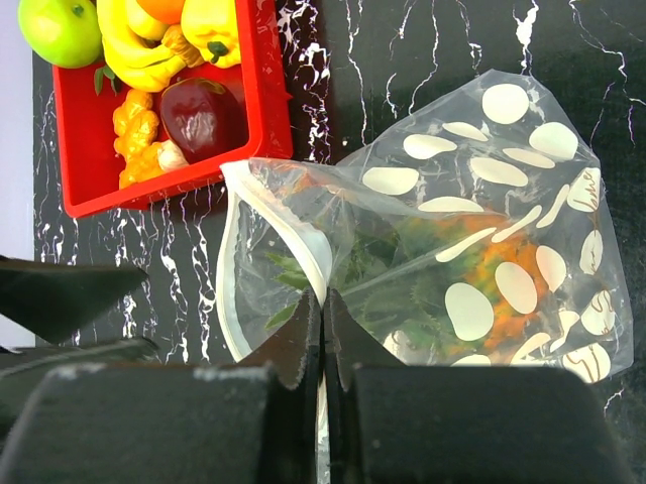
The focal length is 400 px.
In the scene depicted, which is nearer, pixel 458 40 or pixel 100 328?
pixel 458 40

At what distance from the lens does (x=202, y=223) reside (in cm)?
45.8

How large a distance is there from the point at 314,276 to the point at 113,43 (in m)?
0.430

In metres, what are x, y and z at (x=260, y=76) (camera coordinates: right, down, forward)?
(-0.056, -0.145, 0.334)

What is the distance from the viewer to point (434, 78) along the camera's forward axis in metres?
0.332

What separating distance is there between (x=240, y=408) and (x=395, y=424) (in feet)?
0.041

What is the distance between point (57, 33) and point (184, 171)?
0.230 m

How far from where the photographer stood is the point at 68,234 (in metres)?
0.589

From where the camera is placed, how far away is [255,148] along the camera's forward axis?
323 mm

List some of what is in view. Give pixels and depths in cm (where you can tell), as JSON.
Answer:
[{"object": "yellow pepper", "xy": [213, 24], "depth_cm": 36.0}, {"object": "zip-top bag", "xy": [505, 182], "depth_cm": 29.4}, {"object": "green apple", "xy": [56, 24], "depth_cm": 41.3}, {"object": "dark red fruit", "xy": [203, 115], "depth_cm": 36.8}, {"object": "pale zipper", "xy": [288, 216]}]

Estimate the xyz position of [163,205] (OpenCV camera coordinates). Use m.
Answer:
(-0.204, -0.051, 0.490)

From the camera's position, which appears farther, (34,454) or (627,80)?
(627,80)

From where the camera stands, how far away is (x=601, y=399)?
0.909ft

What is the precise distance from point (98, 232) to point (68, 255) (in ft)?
0.273

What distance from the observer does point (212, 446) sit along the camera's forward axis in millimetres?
30

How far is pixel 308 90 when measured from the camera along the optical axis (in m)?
0.390

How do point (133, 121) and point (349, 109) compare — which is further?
point (133, 121)

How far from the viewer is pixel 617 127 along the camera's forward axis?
272 mm
